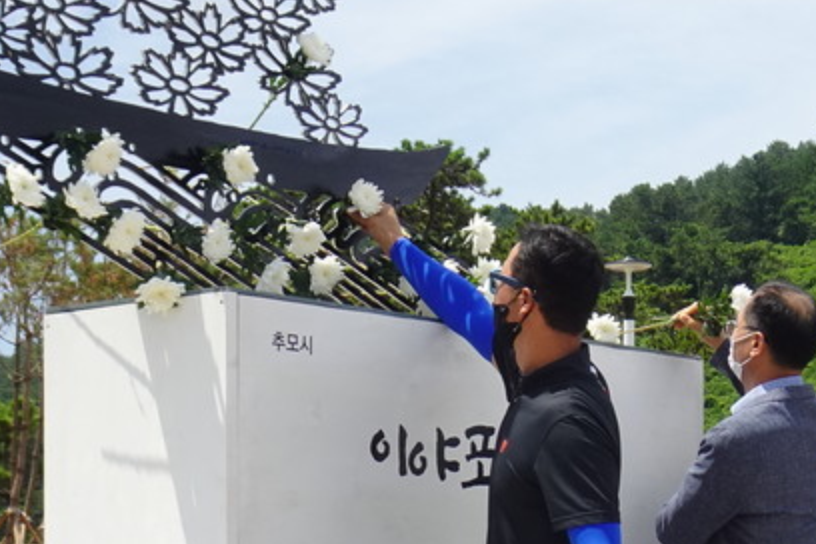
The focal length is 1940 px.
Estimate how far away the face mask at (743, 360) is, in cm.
442.0
